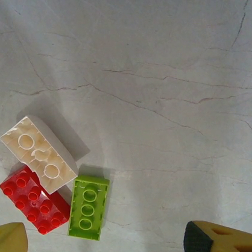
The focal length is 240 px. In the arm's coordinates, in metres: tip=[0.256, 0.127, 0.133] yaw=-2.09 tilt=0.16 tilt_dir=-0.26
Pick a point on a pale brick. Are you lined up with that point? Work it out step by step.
Pale brick: at (38, 153)
Spot straight below the gripper: (110, 143)
Offset right in the picture ≈ -0.059 m
Offset up in the picture ≈ -0.004 m
Picture right, in the arm's axes = (cos(yaw), sin(yaw)) = (cos(-2.09), sin(-2.09)) = (-0.496, -0.868)
Picture up, in the arm's axes = (-sin(yaw), cos(yaw)) = (0.868, -0.496)
Move = offset right × picture right + offset up × picture up = -0.059 × (-0.496, -0.868) + (-0.004) × (0.868, -0.496) = (0.026, 0.053) m
New position = tip + move = (0.256, 0.127) + (0.026, 0.053) = (0.282, 0.180) m
Length of the move = √(0.026² + 0.053²) = 0.059 m
Lined up (within 0.02 m)? 0.059 ≥ 0.02, so no
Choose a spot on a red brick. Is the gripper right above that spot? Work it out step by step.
Red brick: at (35, 202)
Spot straight below the gripper: (110, 143)
Offset right in the picture ≈ -0.067 m
Offset up in the picture ≈ -0.051 m
Picture right, in the arm's axes = (cos(yaw), sin(yaw)) = (cos(-2.09), sin(-2.09)) = (-0.496, -0.868)
Picture up, in the arm's axes = (-sin(yaw), cos(yaw)) = (0.868, -0.496)
Move = offset right × picture right + offset up × picture up = -0.067 × (-0.496, -0.868) + (-0.051) × (0.868, -0.496) = (-0.011, 0.083) m
New position = tip + move = (0.256, 0.127) + (-0.011, 0.083) = (0.245, 0.210) m
Length of the move = √((-0.011)² + 0.083²) = 0.084 m
Lined up (within 0.02 m)? 0.084 ≥ 0.02, so no
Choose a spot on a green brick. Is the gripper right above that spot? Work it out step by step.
Green brick: at (88, 207)
Spot straight below the gripper: (110, 143)
Offset right in the picture ≈ -0.021 m
Offset up in the picture ≈ -0.062 m
Picture right, in the arm's axes = (cos(yaw), sin(yaw)) = (cos(-2.09), sin(-2.09)) = (-0.496, -0.868)
Picture up, in the arm's axes = (-sin(yaw), cos(yaw)) = (0.868, -0.496)
Move = offset right × picture right + offset up × picture up = -0.021 × (-0.496, -0.868) + (-0.062) × (0.868, -0.496) = (-0.043, 0.049) m
New position = tip + move = (0.256, 0.127) + (-0.043, 0.049) = (0.213, 0.176) m
Length of the move = √((-0.043)² + 0.049²) = 0.065 m
Lined up (within 0.02 m)? 0.065 ≥ 0.02, so no
